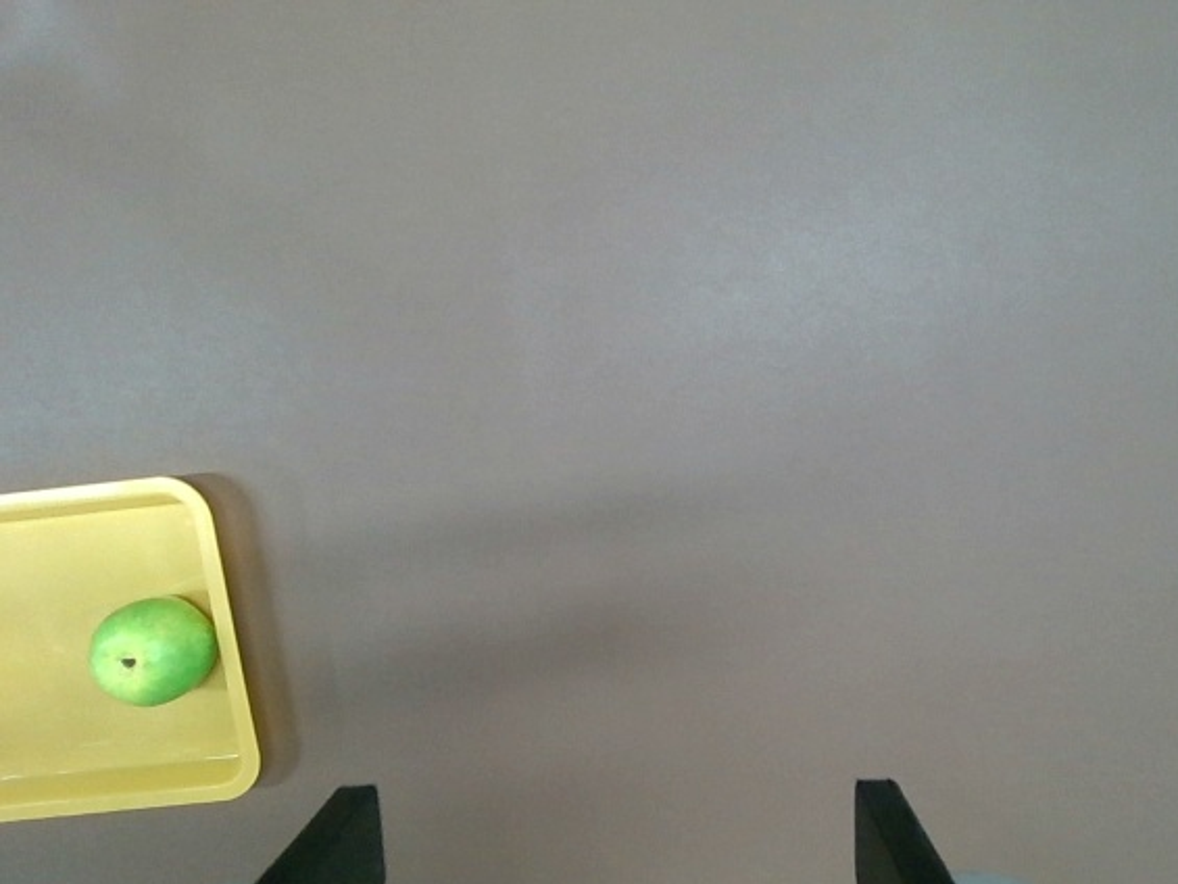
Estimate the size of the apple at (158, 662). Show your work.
Actual size ≈ 8.0 cm
Endpoints: (129, 603), (177, 699)
Size in pixels = sqrt((177 - 129)^2 + (699 - 603)^2) = 107 px
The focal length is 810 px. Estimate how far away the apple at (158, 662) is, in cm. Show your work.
Depth = focal length * actual size / size in pixels = 810 * 8.0 / 107 = 60.6 cm
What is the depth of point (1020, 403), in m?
0.59
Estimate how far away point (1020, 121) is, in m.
0.56
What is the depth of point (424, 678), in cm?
65.1
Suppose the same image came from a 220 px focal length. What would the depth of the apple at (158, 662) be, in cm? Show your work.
Depth = focal length * actual size / size in pixels = 220 * 8.0 / 107 = 16.4 cm
